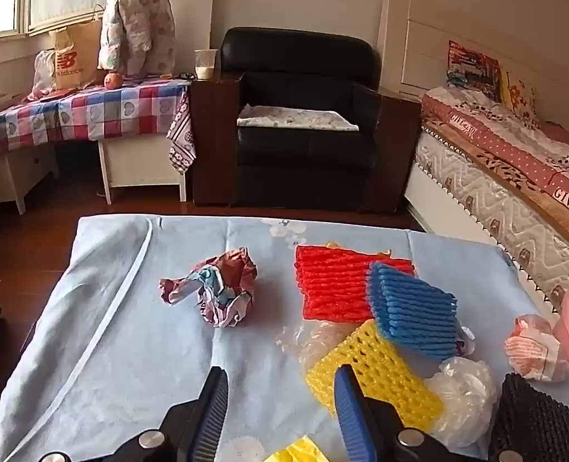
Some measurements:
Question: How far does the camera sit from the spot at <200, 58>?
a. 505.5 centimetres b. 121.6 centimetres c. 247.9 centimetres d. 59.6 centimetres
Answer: b. 121.6 centimetres

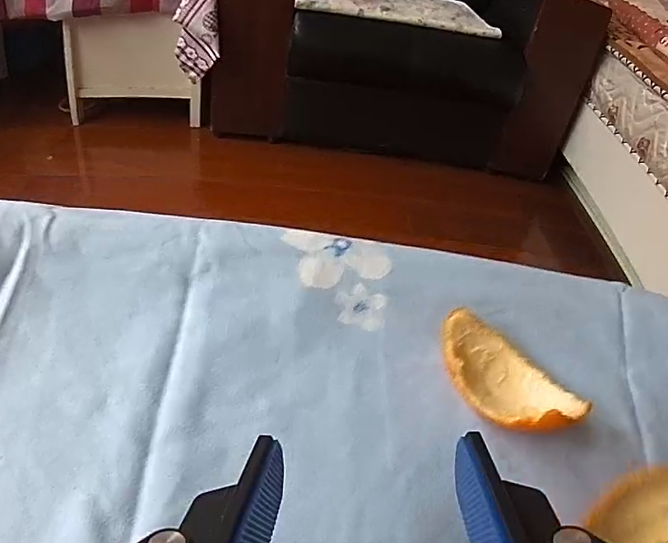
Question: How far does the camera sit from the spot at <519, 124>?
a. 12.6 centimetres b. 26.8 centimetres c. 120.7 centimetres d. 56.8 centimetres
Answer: c. 120.7 centimetres

